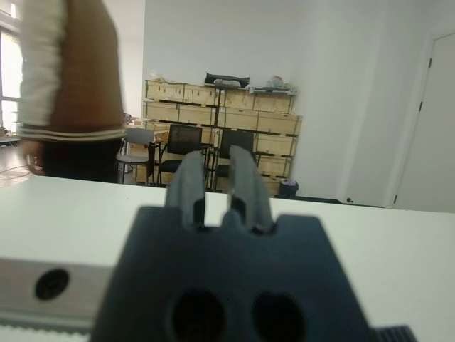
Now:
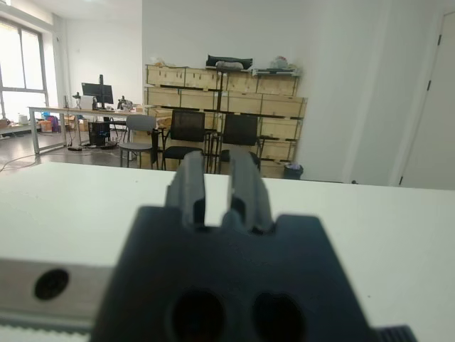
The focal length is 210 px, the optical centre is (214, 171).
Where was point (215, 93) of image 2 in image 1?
[213, 109]
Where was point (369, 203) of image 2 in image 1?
[362, 225]
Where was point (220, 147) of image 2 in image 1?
[216, 161]
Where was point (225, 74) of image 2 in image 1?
[222, 91]
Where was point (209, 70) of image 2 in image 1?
[207, 87]
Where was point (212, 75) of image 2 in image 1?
[210, 91]
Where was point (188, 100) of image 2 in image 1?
[186, 115]
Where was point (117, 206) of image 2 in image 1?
[107, 225]
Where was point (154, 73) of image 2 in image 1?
[154, 88]
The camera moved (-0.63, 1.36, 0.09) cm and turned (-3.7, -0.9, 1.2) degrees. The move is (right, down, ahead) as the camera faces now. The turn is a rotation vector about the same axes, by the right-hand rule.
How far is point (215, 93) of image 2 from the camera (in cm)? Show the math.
Same point in image 1: (213, 109)
Lens distortion: small
With the camera's turn undone = (213, 109) rotated by (3.7, 0.9, -1.2) degrees = (215, 94)
Disparity in y = 94 - 93 = 1 px, too small to triangulate
Estimated depth ≈ 269.9 cm
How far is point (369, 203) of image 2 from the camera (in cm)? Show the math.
Same point in image 1: (362, 225)
Lens distortion: small
With the camera's turn undone = (362, 225) rotated by (3.7, 0.9, -1.2) degrees = (366, 208)
Disparity in y = 208 - 203 = 5 px, too small to triangulate
Estimated depth ≈ 51.8 cm
